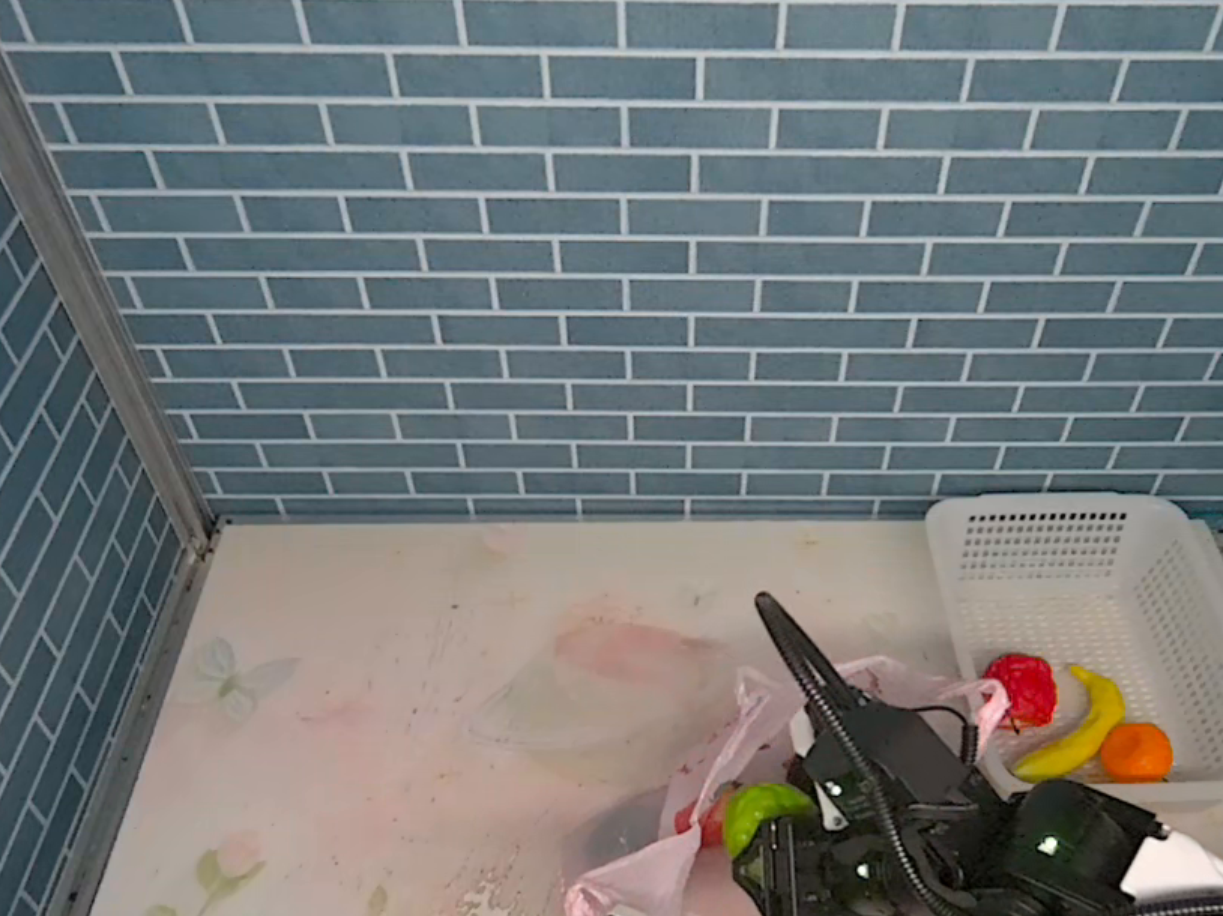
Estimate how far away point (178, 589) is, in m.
1.241
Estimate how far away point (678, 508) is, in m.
1.273
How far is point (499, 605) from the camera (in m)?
1.174
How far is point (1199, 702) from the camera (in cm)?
104.7
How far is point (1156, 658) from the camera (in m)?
1.115
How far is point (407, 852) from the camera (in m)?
0.984
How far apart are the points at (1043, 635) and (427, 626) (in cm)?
64.0
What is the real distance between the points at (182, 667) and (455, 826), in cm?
35.0
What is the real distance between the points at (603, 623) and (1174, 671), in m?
0.570
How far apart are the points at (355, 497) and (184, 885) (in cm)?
48.1
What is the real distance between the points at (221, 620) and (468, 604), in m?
0.257
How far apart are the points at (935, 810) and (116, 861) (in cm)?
75.9
